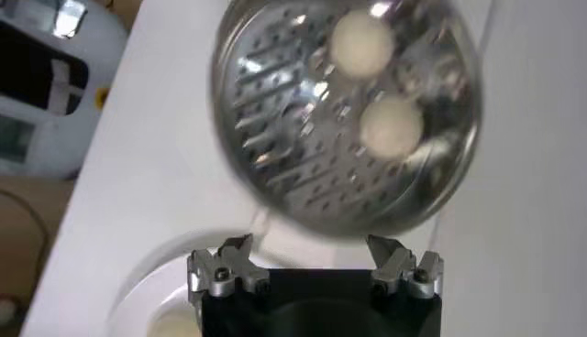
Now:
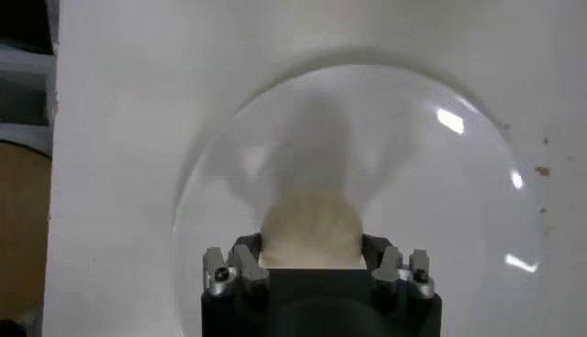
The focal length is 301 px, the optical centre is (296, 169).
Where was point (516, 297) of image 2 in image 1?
out of view
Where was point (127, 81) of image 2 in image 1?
[104, 228]
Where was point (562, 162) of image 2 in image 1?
hidden
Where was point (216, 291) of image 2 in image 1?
on the gripper
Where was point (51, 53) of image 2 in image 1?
[45, 110]
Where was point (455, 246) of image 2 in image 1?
out of view
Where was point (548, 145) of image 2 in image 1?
hidden
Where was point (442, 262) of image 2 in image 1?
out of view
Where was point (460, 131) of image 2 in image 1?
hidden
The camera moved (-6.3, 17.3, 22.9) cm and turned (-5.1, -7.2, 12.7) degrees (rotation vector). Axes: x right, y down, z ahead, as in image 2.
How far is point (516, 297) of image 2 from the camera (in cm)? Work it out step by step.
Match in image 1: out of view, so can't triangulate
Estimated depth ≈ 28.1 cm
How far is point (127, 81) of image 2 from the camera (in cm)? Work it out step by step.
Match in image 1: (104, 228)
Lens distortion: small
Without the rotation = (104, 228) rotated by (5.1, 7.2, -12.7) degrees = (169, 231)
Shift in y = 231 − 81 = 150 px
Pixels from centre = 231 − 169 = 62 px
Depth = (focal length × move down − pixels from centre × move ahead) / shift = (301 × 17.3 − 62 × 22.9) / 150 = (5207.3 − 1419.8) / 150 = 3787.5 / 150 = 25.2 cm
